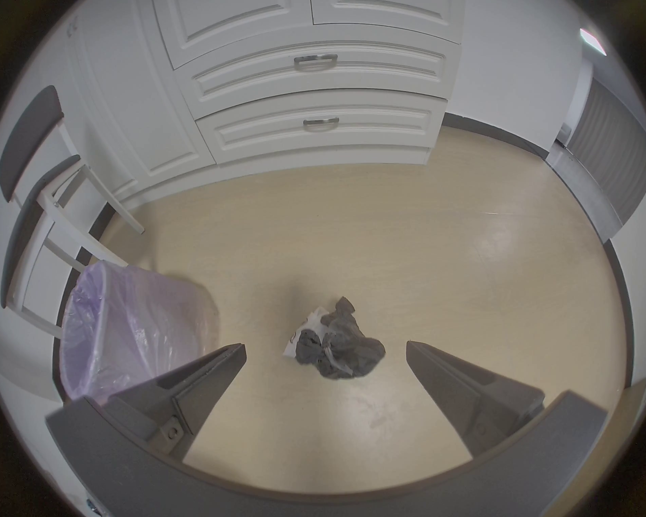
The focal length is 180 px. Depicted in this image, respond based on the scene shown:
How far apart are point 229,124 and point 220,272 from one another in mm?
459

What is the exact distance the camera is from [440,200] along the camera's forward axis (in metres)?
0.482

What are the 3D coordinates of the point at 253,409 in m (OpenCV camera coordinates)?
(-0.131, 0.286, 0.255)

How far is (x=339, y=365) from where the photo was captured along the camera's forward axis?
0.530 ft

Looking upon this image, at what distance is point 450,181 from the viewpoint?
1.735 feet

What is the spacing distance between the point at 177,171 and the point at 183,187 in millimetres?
96

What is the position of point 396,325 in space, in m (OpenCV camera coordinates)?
(0.144, 0.131, 0.320)

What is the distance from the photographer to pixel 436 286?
13.78 inches

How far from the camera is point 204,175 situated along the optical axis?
0.592m

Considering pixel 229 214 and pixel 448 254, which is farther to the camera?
pixel 229 214

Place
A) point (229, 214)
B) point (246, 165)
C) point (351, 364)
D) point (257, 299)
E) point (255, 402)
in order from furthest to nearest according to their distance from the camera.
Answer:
point (246, 165)
point (229, 214)
point (257, 299)
point (255, 402)
point (351, 364)

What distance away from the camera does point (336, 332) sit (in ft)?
0.677

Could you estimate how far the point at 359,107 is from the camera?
0.408 m

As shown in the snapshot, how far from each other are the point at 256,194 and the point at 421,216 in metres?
0.523

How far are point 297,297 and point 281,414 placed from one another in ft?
0.768

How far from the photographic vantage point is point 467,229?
0.421 meters

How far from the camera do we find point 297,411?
0.831 ft

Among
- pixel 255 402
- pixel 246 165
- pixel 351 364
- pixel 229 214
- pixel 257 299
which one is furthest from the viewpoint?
pixel 246 165

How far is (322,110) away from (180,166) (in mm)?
576

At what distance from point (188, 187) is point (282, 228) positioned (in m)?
0.568

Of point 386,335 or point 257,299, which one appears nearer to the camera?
point 386,335

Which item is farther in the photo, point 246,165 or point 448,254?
point 246,165

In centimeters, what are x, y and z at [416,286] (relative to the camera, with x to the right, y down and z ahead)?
(20.5, 6.1, 35.6)
